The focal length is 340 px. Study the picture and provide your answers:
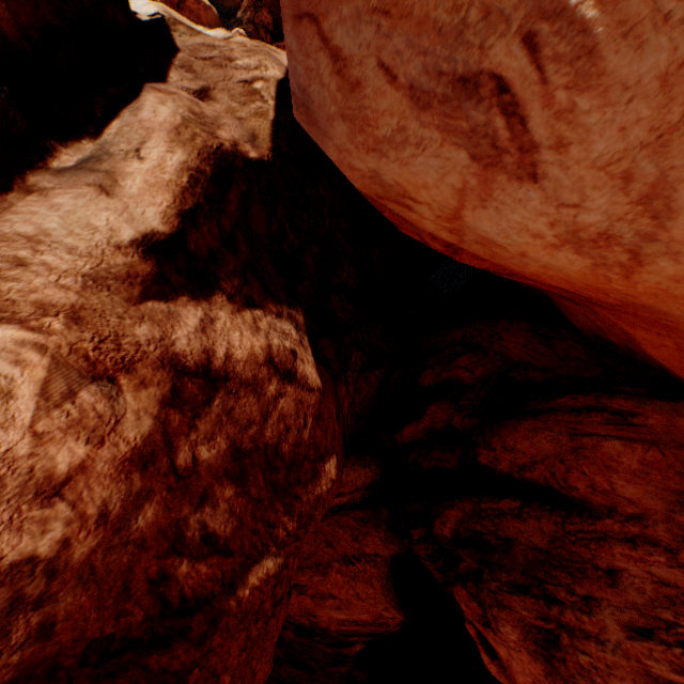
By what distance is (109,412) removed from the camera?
3580 mm

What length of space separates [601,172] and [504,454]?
6162 millimetres

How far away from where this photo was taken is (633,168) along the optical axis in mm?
2838

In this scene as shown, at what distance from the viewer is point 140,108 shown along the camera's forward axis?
206 inches

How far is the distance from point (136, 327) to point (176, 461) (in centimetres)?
168

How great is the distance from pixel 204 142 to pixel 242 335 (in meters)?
2.99

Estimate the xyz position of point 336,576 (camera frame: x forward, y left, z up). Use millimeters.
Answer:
(11484, 197, -7878)

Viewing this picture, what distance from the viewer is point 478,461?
8.06 meters

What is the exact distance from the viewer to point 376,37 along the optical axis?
3420mm

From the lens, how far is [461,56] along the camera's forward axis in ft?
9.80

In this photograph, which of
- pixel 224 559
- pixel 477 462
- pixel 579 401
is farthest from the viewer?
pixel 477 462

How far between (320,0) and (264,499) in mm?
6634

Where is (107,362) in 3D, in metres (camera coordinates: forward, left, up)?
(3.68, 2.52, -0.22)

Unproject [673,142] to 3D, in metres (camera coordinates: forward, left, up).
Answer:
(2.68, -2.60, 1.56)

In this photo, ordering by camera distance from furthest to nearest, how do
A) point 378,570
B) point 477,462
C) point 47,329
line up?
point 378,570, point 477,462, point 47,329

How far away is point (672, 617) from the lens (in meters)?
5.63

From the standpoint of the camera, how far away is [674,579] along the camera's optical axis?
227 inches

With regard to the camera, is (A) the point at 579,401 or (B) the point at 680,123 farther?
(A) the point at 579,401

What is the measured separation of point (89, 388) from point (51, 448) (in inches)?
24.4

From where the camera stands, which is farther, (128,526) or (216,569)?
(216,569)

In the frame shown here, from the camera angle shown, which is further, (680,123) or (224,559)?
(224,559)

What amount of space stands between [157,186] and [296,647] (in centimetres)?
1480

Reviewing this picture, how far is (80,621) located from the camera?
323 cm
